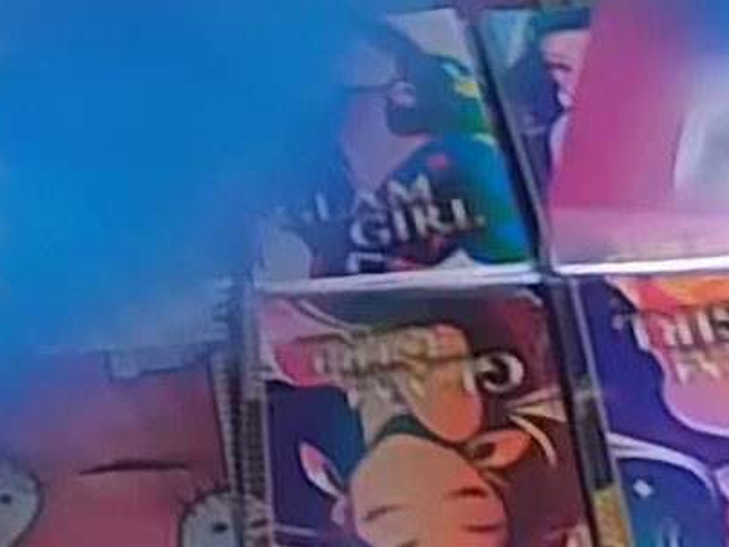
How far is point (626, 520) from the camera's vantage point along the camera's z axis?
0.697 metres

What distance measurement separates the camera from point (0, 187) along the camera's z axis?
0.745 metres

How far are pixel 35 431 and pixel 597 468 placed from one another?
284mm

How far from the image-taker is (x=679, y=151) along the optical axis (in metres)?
0.478

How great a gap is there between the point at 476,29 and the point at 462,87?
2.32 inches

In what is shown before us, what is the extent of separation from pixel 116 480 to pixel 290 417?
0.327ft

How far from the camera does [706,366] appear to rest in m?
0.760

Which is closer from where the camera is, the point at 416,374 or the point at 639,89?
the point at 639,89

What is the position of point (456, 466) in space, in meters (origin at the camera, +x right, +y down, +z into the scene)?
(0.043, 0.093, 0.703)

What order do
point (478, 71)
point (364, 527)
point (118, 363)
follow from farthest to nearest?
point (478, 71) → point (118, 363) → point (364, 527)

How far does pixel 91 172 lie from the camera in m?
0.771

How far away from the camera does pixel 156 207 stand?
0.776m

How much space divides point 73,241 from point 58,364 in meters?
0.068

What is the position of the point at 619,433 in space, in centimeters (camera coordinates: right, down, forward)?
(12.3, 7.9, 73.3)

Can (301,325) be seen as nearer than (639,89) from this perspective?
No

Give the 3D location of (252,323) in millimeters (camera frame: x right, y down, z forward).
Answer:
(-58, 26, 734)

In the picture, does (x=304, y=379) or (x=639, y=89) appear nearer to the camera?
(x=639, y=89)

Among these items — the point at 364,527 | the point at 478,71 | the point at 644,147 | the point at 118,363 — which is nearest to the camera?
the point at 644,147

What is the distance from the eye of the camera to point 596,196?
49.0cm

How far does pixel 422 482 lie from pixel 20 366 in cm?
22.1

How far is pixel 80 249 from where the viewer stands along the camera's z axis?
2.512 feet

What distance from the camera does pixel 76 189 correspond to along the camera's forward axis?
2.517ft

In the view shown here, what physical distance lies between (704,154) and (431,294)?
30.5cm
